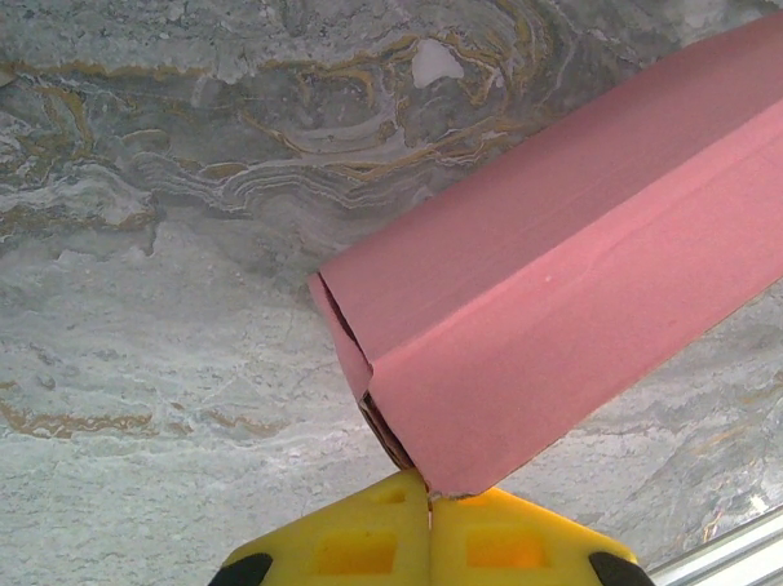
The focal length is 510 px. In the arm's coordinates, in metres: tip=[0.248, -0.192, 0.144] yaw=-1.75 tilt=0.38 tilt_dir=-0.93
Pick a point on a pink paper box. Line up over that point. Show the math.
Pink paper box: pixel (526, 293)
Spot straight below the gripper: (346, 342)
Gap right in the picture ≈ 0.015 m
Gap up in the picture ≈ 0.038 m
Picture right, in the arm's axes = (cos(yaw), sin(yaw)) = (cos(-1.75), sin(-1.75)) = (-0.178, -0.984)
Picture up, in the arm's axes = (-sin(yaw), cos(yaw)) = (0.984, -0.178)
Move = gap right × picture right + gap up × picture up = 0.015 × (-0.178, -0.984) + 0.038 × (0.984, -0.178) = (0.035, -0.022) m
Goal = tip + move = (0.248, -0.192) + (0.035, -0.022) = (0.283, -0.214) m
Distance to move = √(0.035² + (-0.022)²) = 0.041 m
Lined up to begin with (within 0.02 m)? 0.041 ≥ 0.02, so no
